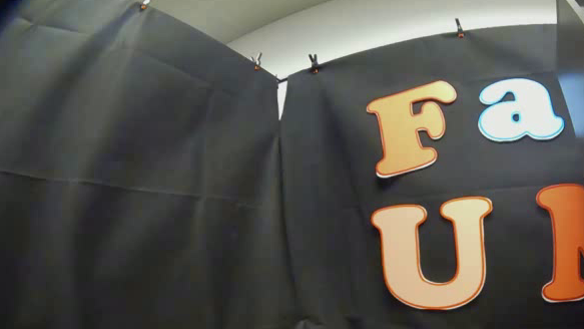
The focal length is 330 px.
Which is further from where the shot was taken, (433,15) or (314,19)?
(314,19)

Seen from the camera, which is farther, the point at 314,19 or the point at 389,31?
the point at 314,19

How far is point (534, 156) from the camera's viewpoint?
615mm

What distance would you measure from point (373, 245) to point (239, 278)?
1.228 feet

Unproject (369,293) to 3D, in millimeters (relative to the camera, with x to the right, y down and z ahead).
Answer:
(200, 397, 786)

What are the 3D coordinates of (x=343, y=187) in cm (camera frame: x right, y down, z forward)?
(15.3, 7.7, 94.8)

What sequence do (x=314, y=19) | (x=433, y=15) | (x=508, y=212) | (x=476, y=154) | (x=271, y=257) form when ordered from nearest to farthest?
(x=508, y=212), (x=476, y=154), (x=271, y=257), (x=433, y=15), (x=314, y=19)

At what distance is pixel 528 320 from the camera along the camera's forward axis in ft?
1.565

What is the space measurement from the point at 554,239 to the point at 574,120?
306 mm

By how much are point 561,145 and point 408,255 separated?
514 mm

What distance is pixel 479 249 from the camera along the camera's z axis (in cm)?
61.2

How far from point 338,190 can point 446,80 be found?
0.506 meters

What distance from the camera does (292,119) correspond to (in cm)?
111.4

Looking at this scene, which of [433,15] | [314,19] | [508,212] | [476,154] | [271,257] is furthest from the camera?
[314,19]

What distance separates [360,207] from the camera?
886 millimetres

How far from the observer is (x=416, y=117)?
0.879 meters

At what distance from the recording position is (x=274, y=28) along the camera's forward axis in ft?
7.891

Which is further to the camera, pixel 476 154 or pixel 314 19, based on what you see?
pixel 314 19

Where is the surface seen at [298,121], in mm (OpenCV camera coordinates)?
(14, -166, 1100)

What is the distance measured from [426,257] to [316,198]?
0.385 m

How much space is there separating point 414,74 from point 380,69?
13.0cm

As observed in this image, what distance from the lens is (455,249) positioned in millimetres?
660

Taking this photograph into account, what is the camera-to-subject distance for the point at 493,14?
135.5 cm
